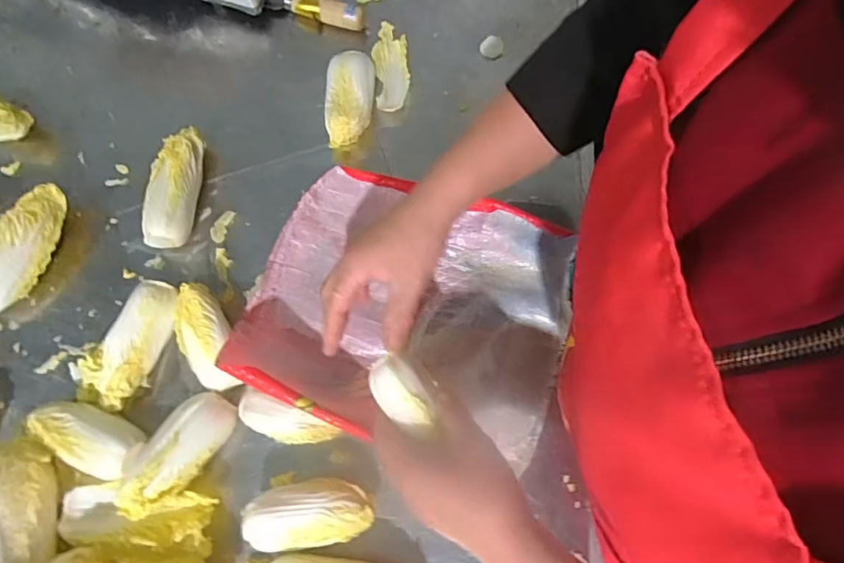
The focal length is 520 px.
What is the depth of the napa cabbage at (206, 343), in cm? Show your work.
Opposite edges: (196, 283), (212, 390)
True span ≈ 10.1 cm
Span in pixels = √((212 - 196)² + (390 - 283)²) = 108 px
Depth = focal length × true span / span in pixels = 520 × 10.1 / 108 = 48.6 cm
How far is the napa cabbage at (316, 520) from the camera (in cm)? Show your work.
Opposite edges: (241, 525), (373, 506)
True span ≈ 11.4 cm
Span in pixels = √((373 - 241)² + (525 - 506)²) = 133 px
Depth = focal length × true span / span in pixels = 520 × 11.4 / 133 = 44.6 cm
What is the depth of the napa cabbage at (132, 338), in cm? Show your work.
Opposite edges: (177, 289), (90, 401)
True span ≈ 13.2 cm
Span in pixels = √((177 - 90)² + (401 - 289)²) = 142 px
Depth = focal length × true span / span in pixels = 520 × 13.2 / 142 = 48.3 cm
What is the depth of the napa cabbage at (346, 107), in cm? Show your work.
Opposite edges: (351, 50), (347, 151)
True span ≈ 10.8 cm
Span in pixels = √((351 - 347)² + (151 - 50)²) = 101 px
Depth = focal length × true span / span in pixels = 520 × 10.8 / 101 = 55.6 cm
